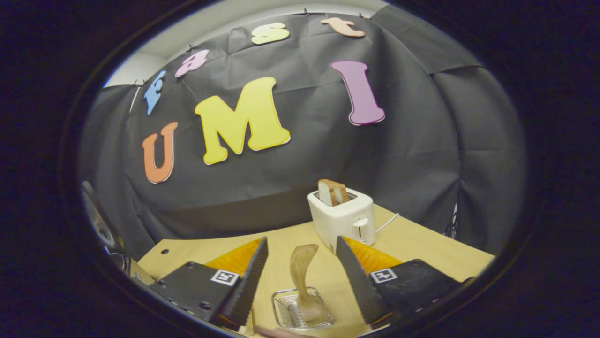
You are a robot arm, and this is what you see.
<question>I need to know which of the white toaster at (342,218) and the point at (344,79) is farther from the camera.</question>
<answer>point at (344,79)</answer>
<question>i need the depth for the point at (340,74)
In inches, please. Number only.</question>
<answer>16.4</answer>
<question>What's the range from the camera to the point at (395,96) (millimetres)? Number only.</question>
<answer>423</answer>
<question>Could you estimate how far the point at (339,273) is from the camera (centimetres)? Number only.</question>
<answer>27.4</answer>
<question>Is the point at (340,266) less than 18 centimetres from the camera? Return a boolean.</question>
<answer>false</answer>
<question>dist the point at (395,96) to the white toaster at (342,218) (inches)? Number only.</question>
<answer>22.4</answer>
